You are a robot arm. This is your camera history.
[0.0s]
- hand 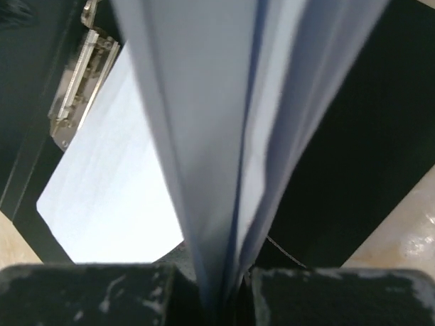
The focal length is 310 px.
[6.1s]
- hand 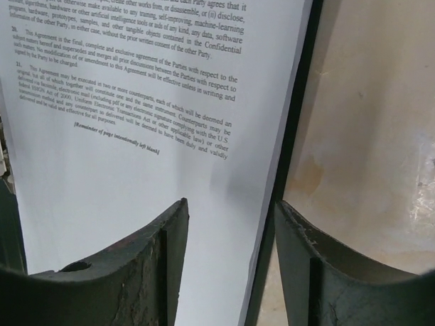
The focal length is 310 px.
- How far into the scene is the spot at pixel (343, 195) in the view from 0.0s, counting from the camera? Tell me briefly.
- Depth: 15.7 cm.
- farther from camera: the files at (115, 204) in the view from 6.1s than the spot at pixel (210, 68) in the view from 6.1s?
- yes
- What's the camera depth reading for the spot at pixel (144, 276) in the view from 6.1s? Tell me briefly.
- 7.8 cm, roughly.
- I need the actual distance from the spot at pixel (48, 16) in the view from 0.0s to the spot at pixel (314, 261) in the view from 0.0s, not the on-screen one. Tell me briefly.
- It comes to 26.7 cm.
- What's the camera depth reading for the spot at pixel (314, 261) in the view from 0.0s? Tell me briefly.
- The depth is 16.8 cm.
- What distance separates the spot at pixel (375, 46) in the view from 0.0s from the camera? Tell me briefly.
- 14.3 cm, roughly.
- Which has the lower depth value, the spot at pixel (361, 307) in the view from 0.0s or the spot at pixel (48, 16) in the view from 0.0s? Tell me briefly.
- Pretty sure it's the spot at pixel (361, 307) in the view from 0.0s.
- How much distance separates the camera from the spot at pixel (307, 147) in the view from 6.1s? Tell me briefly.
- Its depth is about 14.8 cm.
